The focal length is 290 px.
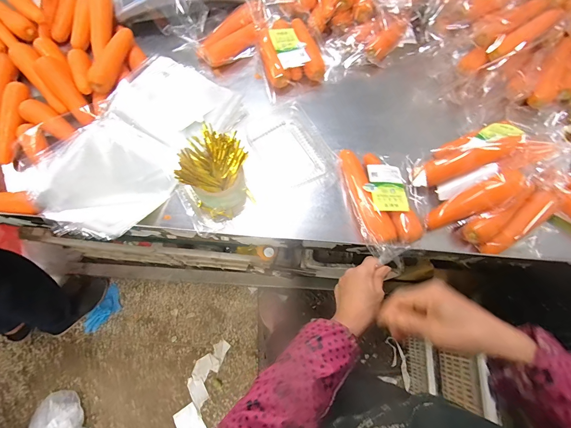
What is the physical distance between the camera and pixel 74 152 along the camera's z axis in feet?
1.74

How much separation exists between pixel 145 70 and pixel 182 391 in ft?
3.81

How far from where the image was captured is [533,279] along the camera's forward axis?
57.4cm

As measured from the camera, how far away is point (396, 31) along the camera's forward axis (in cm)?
65.2

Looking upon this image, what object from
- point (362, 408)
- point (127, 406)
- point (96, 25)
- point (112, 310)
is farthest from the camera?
point (112, 310)

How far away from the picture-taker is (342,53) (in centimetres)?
67.1

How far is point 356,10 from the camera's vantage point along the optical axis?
67.9 cm

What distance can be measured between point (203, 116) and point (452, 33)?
587 millimetres

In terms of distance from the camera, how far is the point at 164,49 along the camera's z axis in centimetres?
71.1

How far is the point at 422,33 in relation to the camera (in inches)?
28.49

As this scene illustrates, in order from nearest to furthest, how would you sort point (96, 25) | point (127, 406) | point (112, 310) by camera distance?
point (96, 25)
point (127, 406)
point (112, 310)

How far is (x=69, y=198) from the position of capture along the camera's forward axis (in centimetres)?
52.2

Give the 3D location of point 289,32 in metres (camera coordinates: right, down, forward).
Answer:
(0.009, -0.401, 0.648)

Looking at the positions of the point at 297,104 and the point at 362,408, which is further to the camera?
the point at 297,104

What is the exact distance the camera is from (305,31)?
2.166ft

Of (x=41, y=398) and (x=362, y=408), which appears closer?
(x=362, y=408)

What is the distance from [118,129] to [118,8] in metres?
0.33

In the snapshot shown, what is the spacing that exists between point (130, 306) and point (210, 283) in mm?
356

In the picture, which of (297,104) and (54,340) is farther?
(54,340)

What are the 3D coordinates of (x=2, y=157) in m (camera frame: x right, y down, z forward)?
(-0.542, -0.109, 0.563)

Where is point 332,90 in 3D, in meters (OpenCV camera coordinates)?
(0.107, -0.280, 0.665)

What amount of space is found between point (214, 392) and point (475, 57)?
4.520ft

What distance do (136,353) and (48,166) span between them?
0.99 metres
